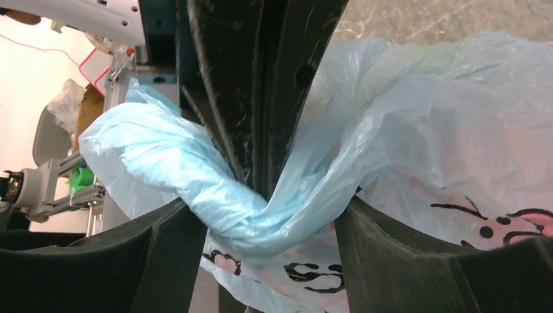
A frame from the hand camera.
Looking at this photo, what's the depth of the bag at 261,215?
Depth: 4.2 inches.
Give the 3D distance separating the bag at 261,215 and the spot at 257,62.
About 2.2 inches, straight-line.
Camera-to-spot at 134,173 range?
4.7 inches.
